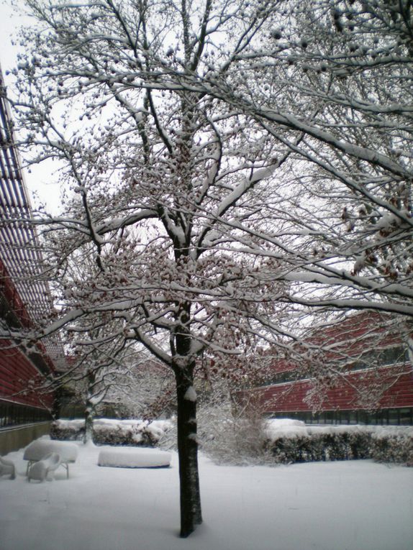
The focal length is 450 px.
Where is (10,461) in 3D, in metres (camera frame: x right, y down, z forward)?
(-5.22, 4.96, 12.08)

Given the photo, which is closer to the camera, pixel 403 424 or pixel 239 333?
pixel 239 333

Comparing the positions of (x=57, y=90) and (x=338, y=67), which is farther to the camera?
(x=57, y=90)

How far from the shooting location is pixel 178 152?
759 cm

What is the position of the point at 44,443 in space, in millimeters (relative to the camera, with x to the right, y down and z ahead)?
(-4914, 5144, 13797)

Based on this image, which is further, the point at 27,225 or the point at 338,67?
the point at 27,225

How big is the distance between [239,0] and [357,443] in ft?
54.3

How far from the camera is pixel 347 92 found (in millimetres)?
6746

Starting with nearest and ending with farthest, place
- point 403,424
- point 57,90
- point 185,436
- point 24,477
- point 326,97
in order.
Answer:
point 326,97 < point 57,90 < point 185,436 < point 24,477 < point 403,424

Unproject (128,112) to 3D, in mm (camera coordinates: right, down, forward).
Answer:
(-1400, -2916, 8133)

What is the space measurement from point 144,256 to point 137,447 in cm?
1854

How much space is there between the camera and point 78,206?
8.70 meters

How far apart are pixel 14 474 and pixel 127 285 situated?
345 inches

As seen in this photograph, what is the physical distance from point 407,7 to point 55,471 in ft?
50.7

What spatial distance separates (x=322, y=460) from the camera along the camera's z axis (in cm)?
1802

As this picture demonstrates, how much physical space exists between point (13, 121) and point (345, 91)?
4992 millimetres

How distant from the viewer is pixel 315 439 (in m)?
17.8

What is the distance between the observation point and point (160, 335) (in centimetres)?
1606

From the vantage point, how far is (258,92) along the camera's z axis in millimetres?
5953

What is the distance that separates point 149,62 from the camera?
17.5ft

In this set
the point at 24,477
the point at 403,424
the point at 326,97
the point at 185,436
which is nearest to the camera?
the point at 326,97

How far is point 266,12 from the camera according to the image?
629 centimetres

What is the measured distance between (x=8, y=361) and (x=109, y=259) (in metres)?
11.2
